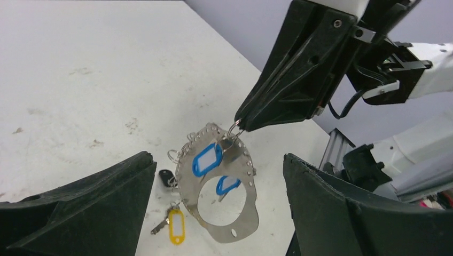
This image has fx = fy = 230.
The blue tag at column 208, row 159 measures 0.7 inches across.
In the real scene, the yellow tag at column 175, row 215 and the blue tag at column 208, row 159 are separated by 7.1 inches, point to point.
From the lens, the yellow tag at column 175, row 215 is about 13.7 inches away.
